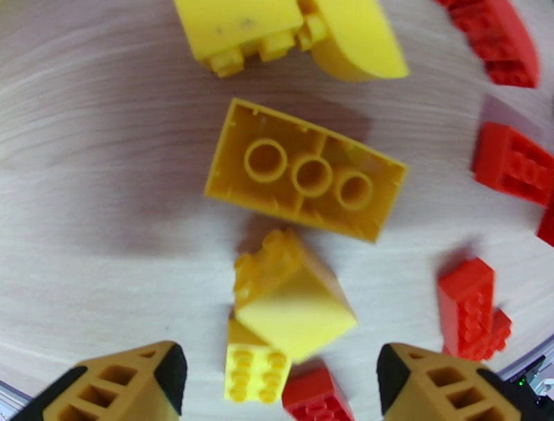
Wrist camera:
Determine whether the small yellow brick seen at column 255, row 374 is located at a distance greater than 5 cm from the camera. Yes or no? Yes
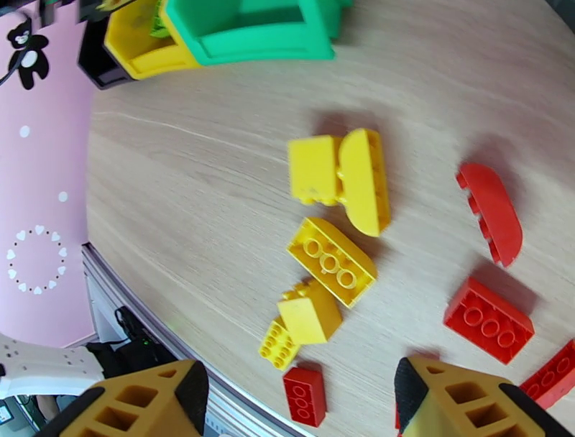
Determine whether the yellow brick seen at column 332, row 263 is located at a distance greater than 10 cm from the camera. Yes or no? Yes
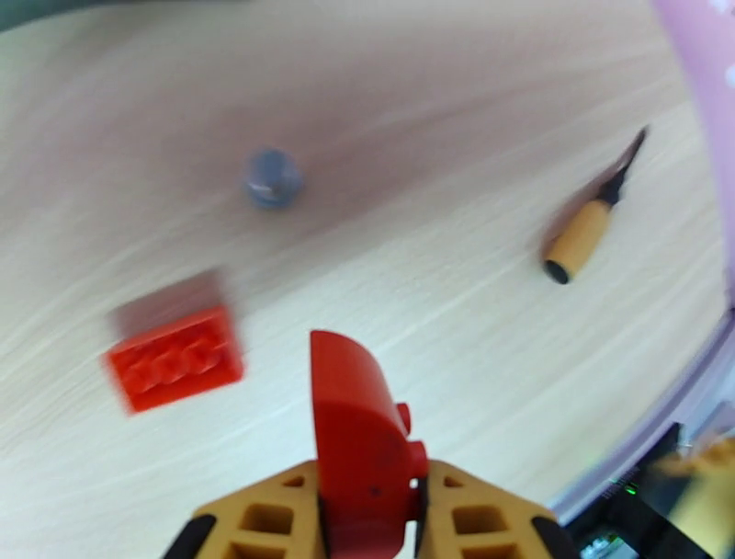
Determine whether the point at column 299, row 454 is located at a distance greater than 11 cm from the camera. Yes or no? Yes
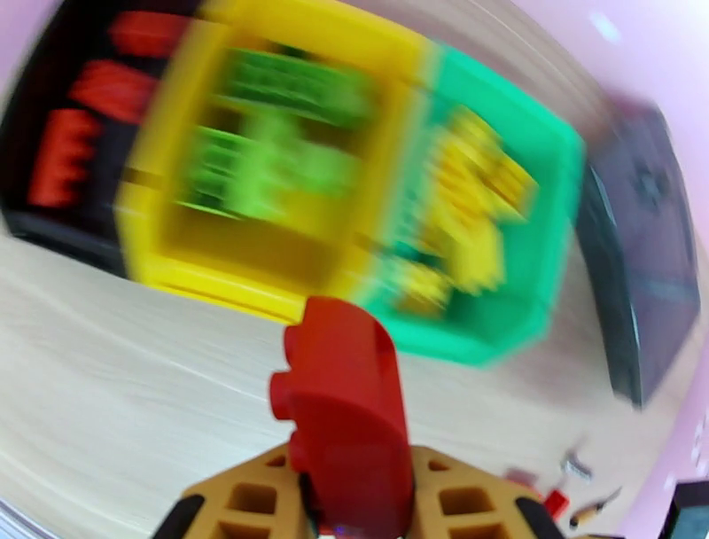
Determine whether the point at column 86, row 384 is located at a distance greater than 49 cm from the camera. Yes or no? No
